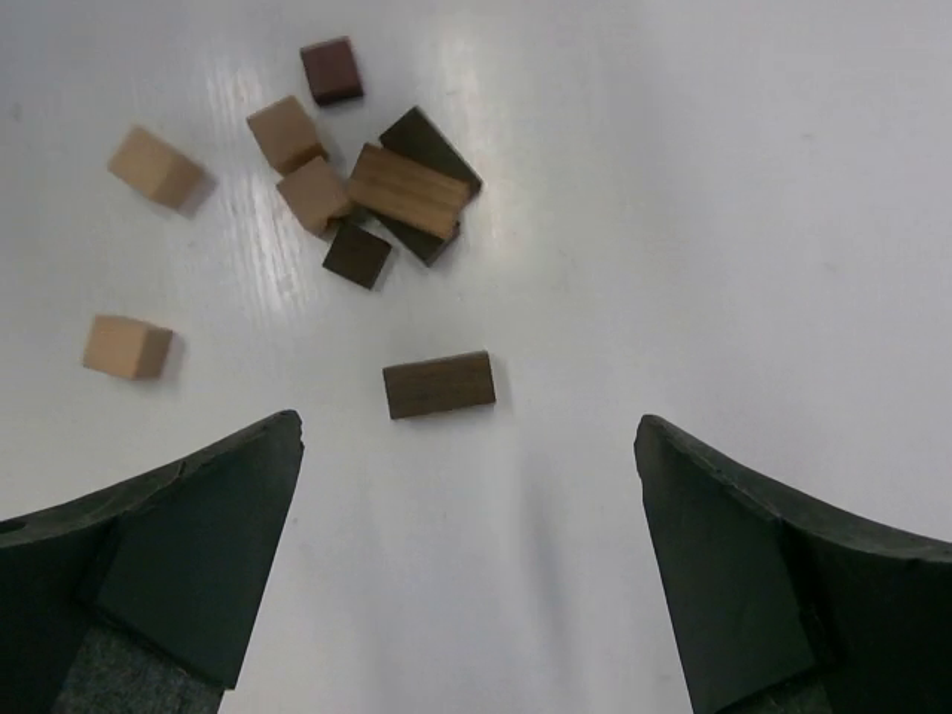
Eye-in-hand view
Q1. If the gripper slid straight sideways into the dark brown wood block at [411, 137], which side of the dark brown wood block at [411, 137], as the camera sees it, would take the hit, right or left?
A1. right

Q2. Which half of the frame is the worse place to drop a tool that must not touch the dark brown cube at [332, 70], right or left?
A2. left

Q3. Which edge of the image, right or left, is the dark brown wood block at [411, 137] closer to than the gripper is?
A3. left

